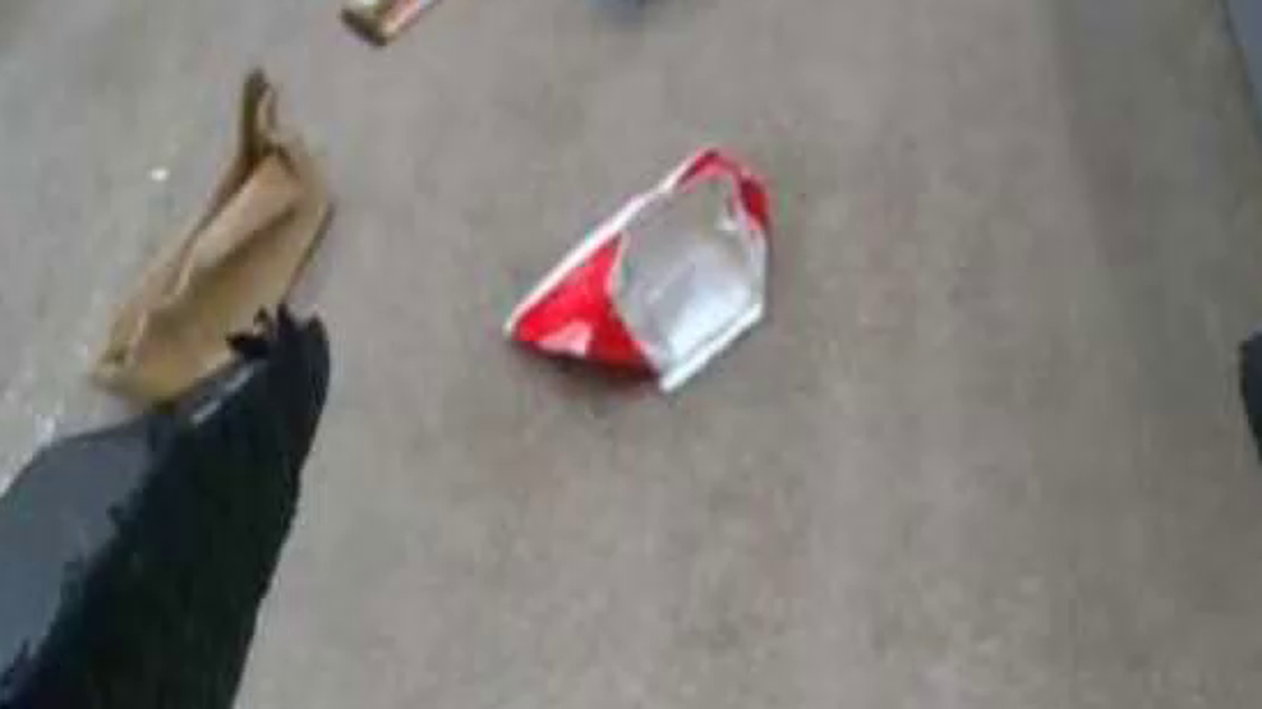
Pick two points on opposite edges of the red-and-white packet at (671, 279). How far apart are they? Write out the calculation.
Real size ≈ 13.9 cm
Edges: (573, 361), (768, 199)
Apparent size = sqrt((768 - 573)^2 + (361 - 199)^2) = 254 px
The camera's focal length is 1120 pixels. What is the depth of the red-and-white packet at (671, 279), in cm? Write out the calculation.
Distance from the camera = focal length * real size / apparent size = 1120 * 13.9 / 254 = 61.3 cm
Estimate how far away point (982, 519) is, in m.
0.556
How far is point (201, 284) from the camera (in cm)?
62.9
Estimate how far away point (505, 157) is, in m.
0.734
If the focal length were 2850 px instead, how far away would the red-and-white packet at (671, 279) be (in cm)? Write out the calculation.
Distance from the camera = focal length * real size / apparent size = 2850 * 13.9 / 254 = 156.0 cm
